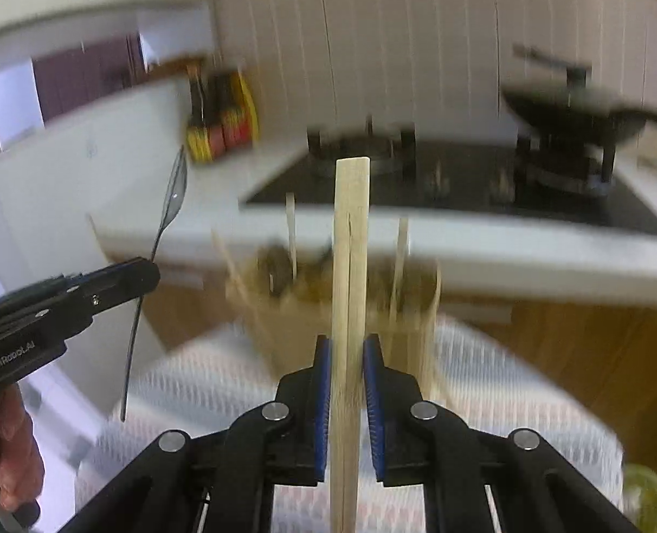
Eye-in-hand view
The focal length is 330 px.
Camera-to-surface at (584, 50) range? [centimeters] A rough figure will do.
=> ~52 centimeters
How far from the surface at (314, 178) is the basket at (273, 310)? [centimeters] A rough figure will do.
=> ~37 centimeters
What depth would a depth sensor at the camera report for the basket at (273, 310)? [centimeters] A rough figure will do.
=> ~28 centimeters
Work out how far the surface at (599, 84) is from the camera's viewpoint. [centimeters] A rough figure will do.
=> ~56 centimeters
Next, the distance between the surface at (270, 225) and the surface at (599, 84). [centimeters] A rough figure will do.
=> ~90 centimeters
Check which of the surface at (166, 31) and the surface at (192, 462) is farther from the camera.
=> the surface at (166, 31)
How far from the camera would you say the surface at (270, 225) is? [centimeters] A rough figure will do.
=> ~47 centimeters
How far into the scene is the surface at (314, 178), counting from the camera? [centimeters] A rough figure will do.
=> ~60 centimeters
